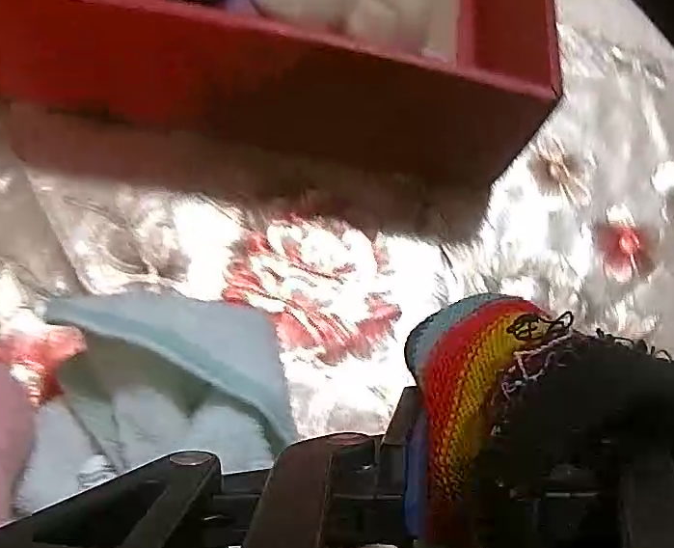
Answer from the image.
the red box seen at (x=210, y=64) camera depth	24.8 cm
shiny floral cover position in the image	(x=336, y=257)
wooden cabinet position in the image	not in frame
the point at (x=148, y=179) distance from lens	27.7 cm
